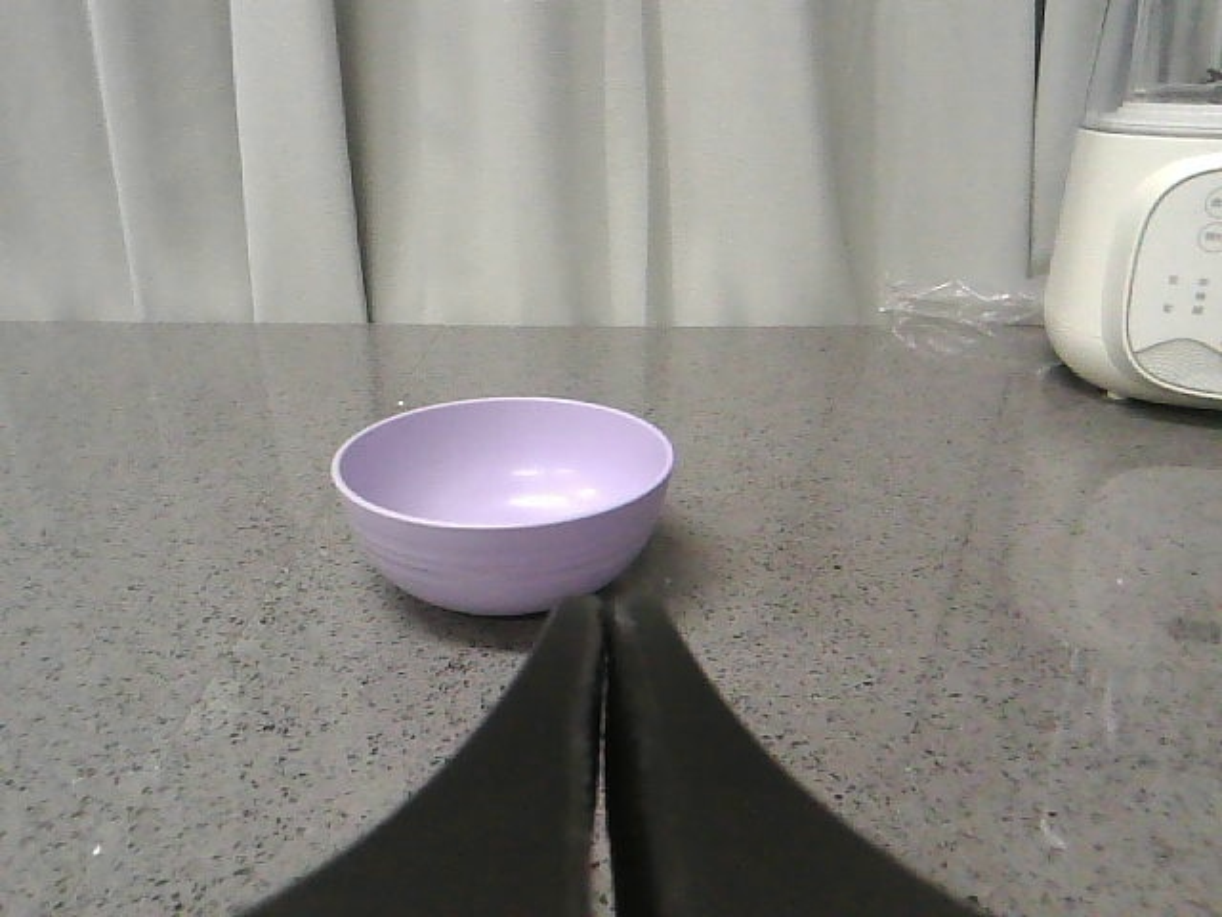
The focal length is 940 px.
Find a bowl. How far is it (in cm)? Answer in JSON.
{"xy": [503, 501], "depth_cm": 42.6}
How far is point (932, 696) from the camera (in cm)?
32.6
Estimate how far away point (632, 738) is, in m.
0.086
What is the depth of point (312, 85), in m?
0.730
